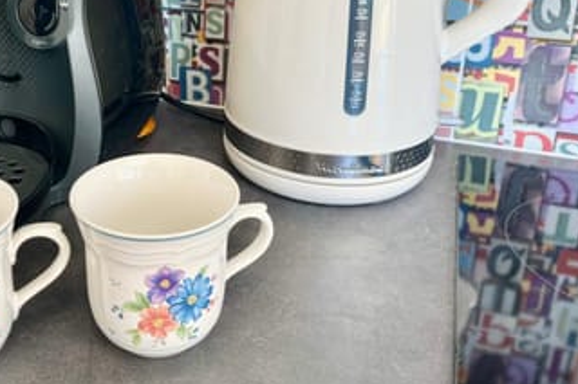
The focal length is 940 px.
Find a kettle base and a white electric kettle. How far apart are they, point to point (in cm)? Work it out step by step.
Kettle base: at (327, 182), depth ≈ 62.4 cm
White electric kettle: at (354, 18), depth ≈ 59.3 cm
Gap in the image plane ≈ 10.7 cm
Depth gap = 62.4 - 59.3 = 3.1 cm
Straight-line distance = sqrt(gap in the image plane^2 + depth gap^2) = sqrt(10.7^2 + 3.1^2) = 11.1 cm
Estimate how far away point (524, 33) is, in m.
0.710
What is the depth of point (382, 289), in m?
0.558
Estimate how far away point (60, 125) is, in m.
0.635
